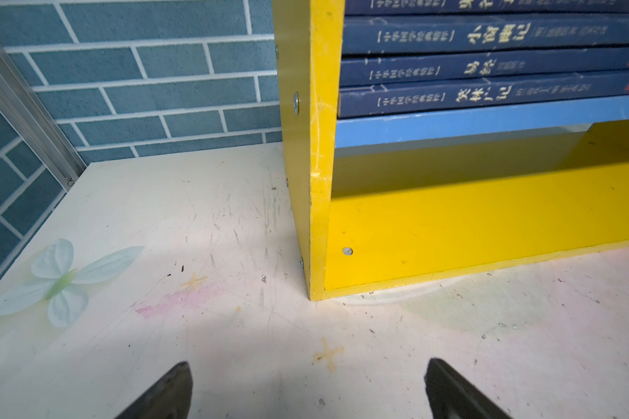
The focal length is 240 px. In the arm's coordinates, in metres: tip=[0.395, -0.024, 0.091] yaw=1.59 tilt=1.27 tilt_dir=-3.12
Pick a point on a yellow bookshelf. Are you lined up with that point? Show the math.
Yellow bookshelf: at (455, 221)
Going straight down, the gripper lands at: (309, 412)
Offset right in the picture ≈ 0.156 m
Offset up in the picture ≈ 0.153 m
Picture right, in the arm's axes = (cos(yaw), sin(yaw)) = (cos(1.59), sin(1.59)) = (-0.019, 1.000)
Picture up, in the arm's axes = (-sin(yaw), cos(yaw)) = (-1.000, -0.019)
Move = offset right × picture right + offset up × picture up = 0.156 × (-0.019, 1.000) + 0.153 × (-1.000, -0.019) = (-0.156, 0.153) m
Target = tip + move = (0.395, -0.024) + (-0.156, 0.153) = (0.239, 0.129) m
Length of the move = √((-0.156)² + 0.153²) = 0.219 m
Lined up (within 0.02 m)? 0.219 ≥ 0.02, so no
